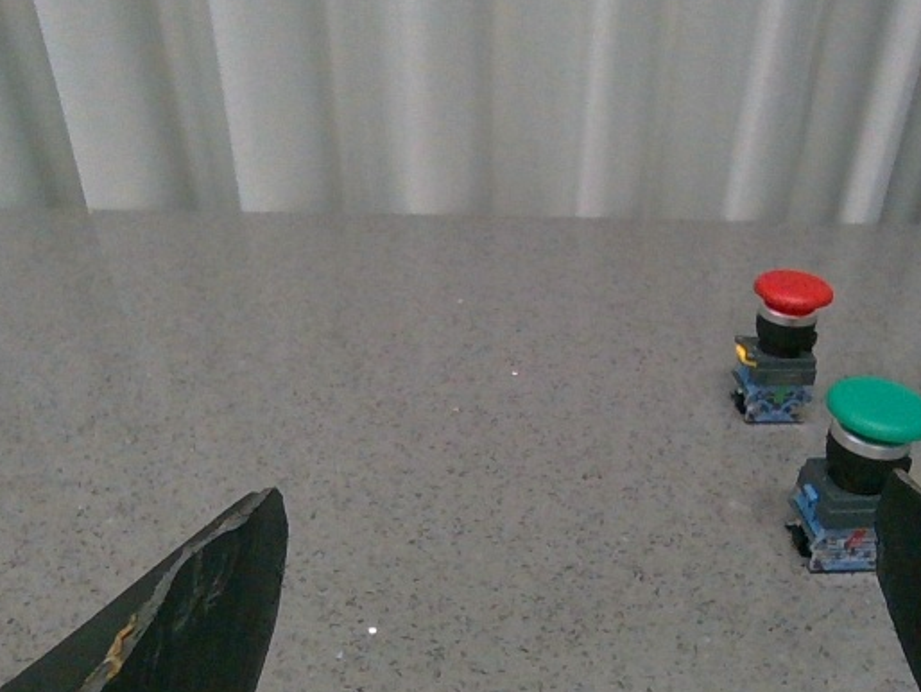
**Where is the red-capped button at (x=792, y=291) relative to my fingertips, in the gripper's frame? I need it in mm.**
133 mm right, 82 mm down and 241 mm forward

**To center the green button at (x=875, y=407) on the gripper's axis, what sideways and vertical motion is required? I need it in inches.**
5.0 in right and 3.2 in down

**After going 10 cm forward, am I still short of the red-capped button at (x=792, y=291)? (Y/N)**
Y

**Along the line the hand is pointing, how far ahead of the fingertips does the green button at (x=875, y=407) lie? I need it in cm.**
13.9 cm

